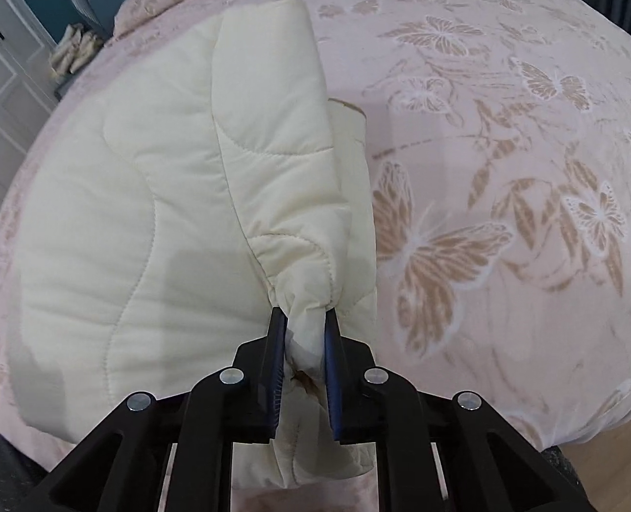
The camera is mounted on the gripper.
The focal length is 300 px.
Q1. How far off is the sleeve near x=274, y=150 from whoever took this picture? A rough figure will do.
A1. Approximately 120 millimetres.

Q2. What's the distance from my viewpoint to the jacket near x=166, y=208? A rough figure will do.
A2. It's roughly 120 millimetres from the lens.

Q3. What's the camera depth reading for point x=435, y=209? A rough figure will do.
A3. About 195 millimetres.

